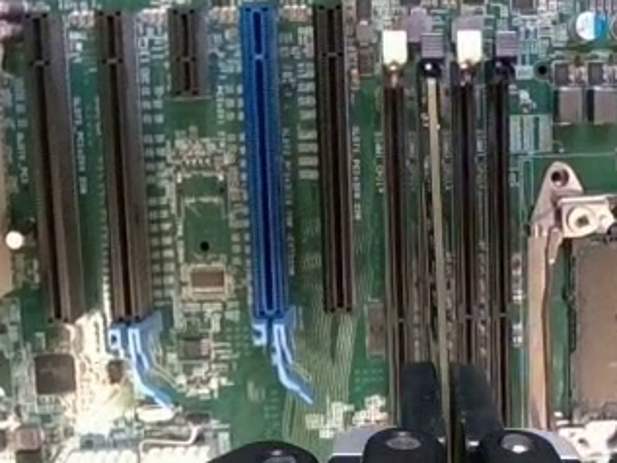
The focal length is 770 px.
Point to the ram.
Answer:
(436, 240)

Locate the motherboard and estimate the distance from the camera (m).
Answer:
(209, 224), 0.237 m

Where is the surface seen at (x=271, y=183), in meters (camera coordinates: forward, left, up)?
(0.225, 0.010, 0.014)

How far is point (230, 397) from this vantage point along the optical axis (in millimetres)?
245

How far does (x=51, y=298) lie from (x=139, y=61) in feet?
0.241

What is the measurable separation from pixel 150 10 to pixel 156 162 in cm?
4.5

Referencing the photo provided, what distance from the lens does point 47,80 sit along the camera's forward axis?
22.3 cm

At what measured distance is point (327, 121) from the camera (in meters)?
0.223

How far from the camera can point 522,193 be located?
22.9 cm

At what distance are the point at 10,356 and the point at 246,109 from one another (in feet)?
0.347

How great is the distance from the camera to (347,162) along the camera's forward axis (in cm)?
22.6

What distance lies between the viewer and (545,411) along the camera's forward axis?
0.775ft

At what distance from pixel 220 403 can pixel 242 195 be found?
65 millimetres

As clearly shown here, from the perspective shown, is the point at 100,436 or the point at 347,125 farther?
the point at 100,436

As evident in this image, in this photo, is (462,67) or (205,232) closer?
(462,67)

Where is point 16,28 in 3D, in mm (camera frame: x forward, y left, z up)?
(221, 82, 58)

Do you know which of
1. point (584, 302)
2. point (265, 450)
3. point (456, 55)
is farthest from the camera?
point (584, 302)

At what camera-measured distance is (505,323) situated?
23.3 cm

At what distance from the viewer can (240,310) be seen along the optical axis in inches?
9.47
